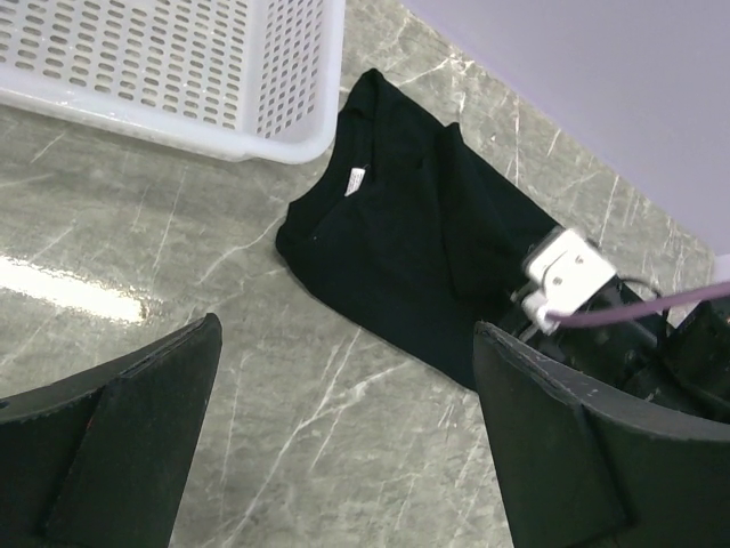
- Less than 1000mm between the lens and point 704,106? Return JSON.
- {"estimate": true}
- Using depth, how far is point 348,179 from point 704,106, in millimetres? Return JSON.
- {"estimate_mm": 492}
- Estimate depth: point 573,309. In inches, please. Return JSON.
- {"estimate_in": 11.8}
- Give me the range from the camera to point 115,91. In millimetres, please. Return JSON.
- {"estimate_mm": 333}
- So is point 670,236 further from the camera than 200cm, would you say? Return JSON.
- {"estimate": false}
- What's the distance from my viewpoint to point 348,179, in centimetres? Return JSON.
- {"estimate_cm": 43.2}
